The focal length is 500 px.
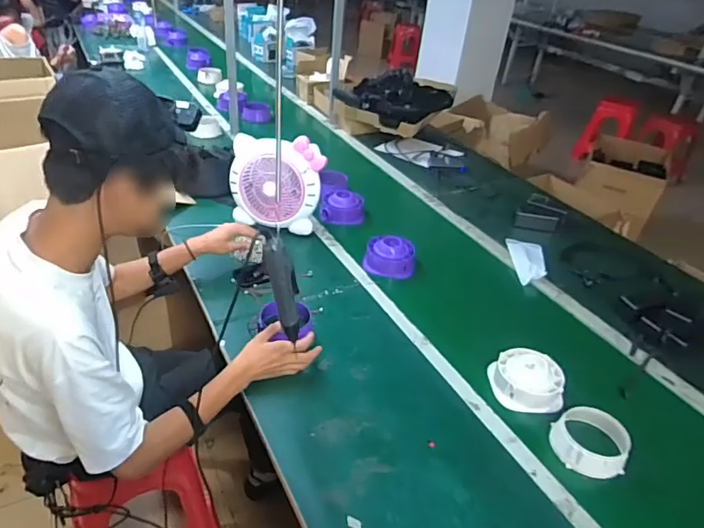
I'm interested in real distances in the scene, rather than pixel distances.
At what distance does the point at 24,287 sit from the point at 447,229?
48.38 inches

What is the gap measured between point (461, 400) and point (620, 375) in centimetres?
44.9

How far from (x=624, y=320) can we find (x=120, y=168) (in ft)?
4.06

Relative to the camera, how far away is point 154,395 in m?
1.10

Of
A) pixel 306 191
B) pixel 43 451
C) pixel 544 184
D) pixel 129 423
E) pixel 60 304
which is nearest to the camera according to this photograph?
pixel 60 304

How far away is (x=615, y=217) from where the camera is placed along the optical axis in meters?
2.51

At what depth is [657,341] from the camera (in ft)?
4.09

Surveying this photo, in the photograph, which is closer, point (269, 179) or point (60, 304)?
point (60, 304)

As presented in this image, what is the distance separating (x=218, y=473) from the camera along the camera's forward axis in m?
1.69

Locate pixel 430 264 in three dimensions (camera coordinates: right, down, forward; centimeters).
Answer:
(23.9, 0.6, 156.7)

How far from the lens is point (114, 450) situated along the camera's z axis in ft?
2.60

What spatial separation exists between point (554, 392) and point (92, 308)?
0.92m

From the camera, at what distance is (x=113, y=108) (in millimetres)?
734

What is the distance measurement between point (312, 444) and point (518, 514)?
36.7 centimetres

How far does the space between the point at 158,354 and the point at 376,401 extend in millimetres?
575

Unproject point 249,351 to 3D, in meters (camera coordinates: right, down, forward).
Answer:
(-0.207, 0.177, 0.981)

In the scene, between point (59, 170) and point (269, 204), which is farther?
point (269, 204)

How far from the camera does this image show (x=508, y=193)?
5.969ft

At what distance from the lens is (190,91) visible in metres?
2.71

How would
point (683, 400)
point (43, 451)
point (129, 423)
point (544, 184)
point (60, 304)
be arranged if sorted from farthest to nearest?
1. point (544, 184)
2. point (683, 400)
3. point (43, 451)
4. point (129, 423)
5. point (60, 304)

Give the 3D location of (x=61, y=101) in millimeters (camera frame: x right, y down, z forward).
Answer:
(-417, -231, 704)

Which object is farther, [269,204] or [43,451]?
[269,204]

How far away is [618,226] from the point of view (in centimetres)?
251.8
